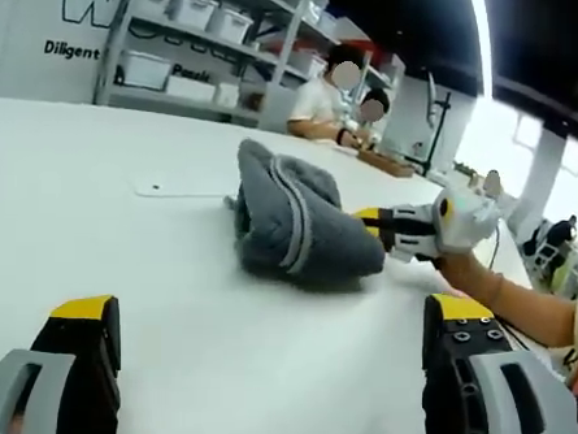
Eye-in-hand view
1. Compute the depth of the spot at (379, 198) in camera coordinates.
730 mm
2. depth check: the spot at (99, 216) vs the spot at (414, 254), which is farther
the spot at (414, 254)
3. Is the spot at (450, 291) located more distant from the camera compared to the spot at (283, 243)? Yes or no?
yes
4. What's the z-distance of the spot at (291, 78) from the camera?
2888 mm
